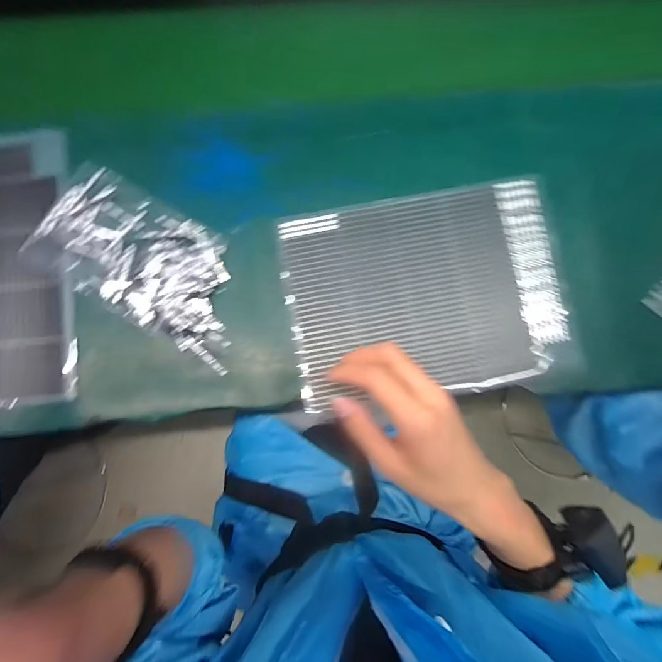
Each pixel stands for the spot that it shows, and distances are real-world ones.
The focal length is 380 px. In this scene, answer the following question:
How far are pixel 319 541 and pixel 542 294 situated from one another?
39.1 cm

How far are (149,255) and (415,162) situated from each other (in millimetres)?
365

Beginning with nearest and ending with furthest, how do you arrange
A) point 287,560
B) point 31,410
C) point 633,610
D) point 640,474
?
point 633,610 → point 31,410 → point 287,560 → point 640,474

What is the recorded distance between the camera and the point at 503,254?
432 mm

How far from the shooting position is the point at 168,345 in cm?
41.0

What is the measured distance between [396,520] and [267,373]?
24.6 centimetres

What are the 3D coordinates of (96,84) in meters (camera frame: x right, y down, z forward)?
(-0.254, -0.267, 0.411)

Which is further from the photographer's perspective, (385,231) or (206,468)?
(206,468)

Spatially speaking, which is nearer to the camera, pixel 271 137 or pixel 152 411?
pixel 152 411

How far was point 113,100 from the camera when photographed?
1.370 ft

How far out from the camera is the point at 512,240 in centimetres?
43.2

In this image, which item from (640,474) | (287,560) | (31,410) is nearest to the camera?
(31,410)

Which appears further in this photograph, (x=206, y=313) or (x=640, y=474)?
(x=640, y=474)

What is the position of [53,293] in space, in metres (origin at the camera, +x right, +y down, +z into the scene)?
(-0.304, -0.042, 0.416)

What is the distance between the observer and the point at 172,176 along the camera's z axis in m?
0.438

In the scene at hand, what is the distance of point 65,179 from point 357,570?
51.7cm

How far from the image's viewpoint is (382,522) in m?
0.460

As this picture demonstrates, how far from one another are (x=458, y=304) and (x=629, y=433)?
422mm

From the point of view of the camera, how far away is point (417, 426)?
263mm

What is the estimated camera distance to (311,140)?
0.499 meters

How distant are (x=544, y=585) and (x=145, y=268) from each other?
1.567ft

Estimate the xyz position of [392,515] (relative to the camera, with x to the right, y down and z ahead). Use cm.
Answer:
(7.6, 22.8, 46.8)

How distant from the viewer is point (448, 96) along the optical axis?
498 mm
